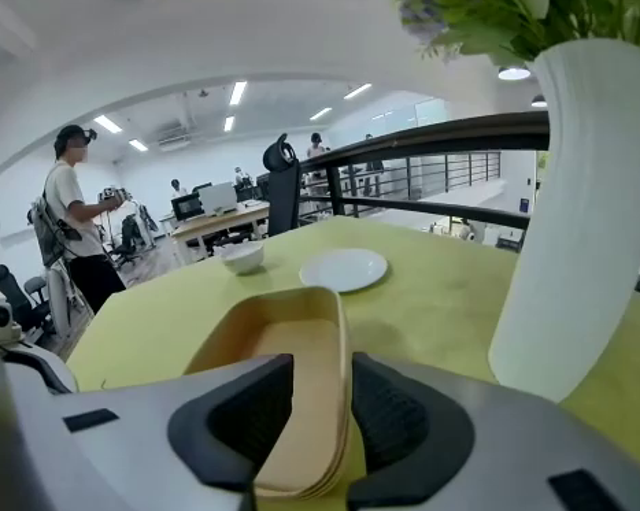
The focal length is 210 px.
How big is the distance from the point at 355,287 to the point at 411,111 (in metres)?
5.30

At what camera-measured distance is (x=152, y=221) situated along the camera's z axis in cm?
407.3

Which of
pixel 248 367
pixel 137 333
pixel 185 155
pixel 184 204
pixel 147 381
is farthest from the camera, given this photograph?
pixel 185 155

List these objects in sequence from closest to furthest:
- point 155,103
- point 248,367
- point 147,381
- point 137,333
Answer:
point 248,367 → point 147,381 → point 137,333 → point 155,103

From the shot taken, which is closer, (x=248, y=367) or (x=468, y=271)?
(x=248, y=367)

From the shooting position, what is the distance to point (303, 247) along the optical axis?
51.0 centimetres

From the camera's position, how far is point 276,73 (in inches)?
73.15

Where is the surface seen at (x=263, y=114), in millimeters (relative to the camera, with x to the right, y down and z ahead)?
(-1259, -3142, 3986)

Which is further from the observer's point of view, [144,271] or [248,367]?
[144,271]

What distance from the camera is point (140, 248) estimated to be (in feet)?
12.72

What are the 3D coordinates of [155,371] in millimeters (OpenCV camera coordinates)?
(-210, 150, 204)

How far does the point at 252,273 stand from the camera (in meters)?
0.42

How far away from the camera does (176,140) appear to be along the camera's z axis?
389.7 centimetres

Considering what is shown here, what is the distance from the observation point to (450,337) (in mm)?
189

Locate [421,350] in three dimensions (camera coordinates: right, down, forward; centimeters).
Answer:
(10.2, 9.6, 18.7)

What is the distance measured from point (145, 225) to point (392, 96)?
6.42 metres

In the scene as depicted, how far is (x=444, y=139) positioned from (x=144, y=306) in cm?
80.1

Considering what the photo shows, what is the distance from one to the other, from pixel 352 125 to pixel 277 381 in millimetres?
5578

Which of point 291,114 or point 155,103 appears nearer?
point 155,103

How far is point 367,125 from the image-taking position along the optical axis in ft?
14.50

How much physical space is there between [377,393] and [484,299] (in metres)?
0.24

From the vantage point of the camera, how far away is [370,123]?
439.2 cm

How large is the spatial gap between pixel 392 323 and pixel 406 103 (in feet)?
17.87
